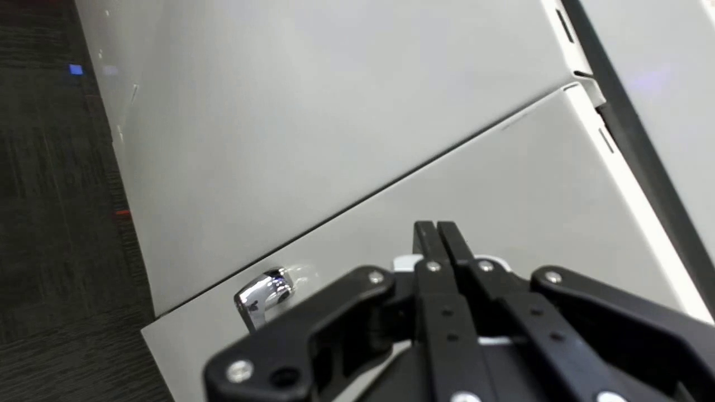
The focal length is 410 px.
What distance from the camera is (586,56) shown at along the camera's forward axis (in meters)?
0.209

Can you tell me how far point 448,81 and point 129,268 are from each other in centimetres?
97.7

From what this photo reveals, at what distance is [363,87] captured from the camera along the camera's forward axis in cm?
29.8

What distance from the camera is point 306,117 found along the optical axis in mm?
358

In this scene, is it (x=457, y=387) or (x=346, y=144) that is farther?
(x=346, y=144)

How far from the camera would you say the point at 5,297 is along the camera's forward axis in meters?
0.828

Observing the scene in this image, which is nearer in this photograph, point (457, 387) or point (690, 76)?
point (457, 387)

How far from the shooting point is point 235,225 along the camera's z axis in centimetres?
51.1

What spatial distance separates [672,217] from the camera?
0.195 m

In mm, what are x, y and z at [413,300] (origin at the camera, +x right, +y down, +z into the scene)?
(16, 29, 120)

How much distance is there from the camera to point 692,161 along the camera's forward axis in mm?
187

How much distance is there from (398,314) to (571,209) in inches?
4.64

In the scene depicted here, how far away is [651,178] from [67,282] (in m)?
1.062

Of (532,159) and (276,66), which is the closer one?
(532,159)

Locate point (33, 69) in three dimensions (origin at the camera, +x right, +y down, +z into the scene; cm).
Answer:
(-79.4, -32.1, 99.4)

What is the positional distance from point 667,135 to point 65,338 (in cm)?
106.3

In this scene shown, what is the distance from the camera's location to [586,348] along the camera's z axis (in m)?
0.083

